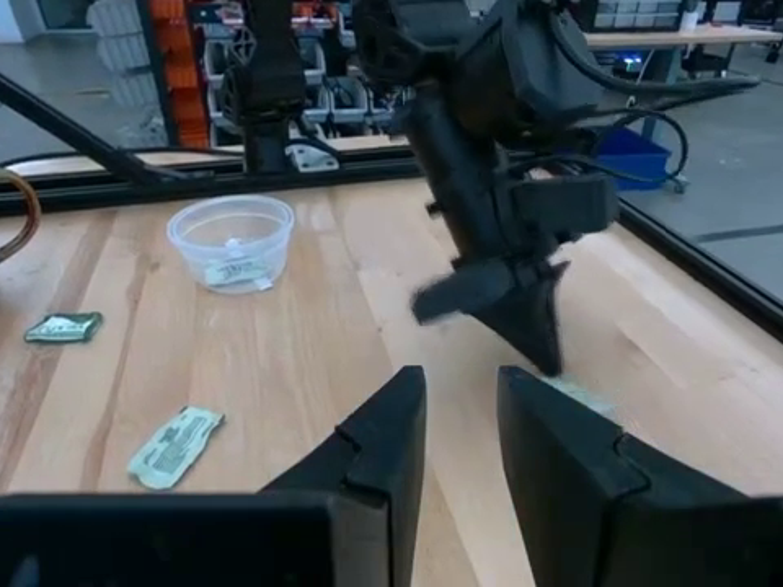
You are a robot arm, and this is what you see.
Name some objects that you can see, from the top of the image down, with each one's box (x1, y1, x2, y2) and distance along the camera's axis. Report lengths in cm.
1. clear plastic container: [166, 196, 295, 294]; 47.5 cm
2. green packet: [24, 311, 103, 344]; 39.7 cm
3. green packet: [127, 406, 223, 489]; 31.0 cm

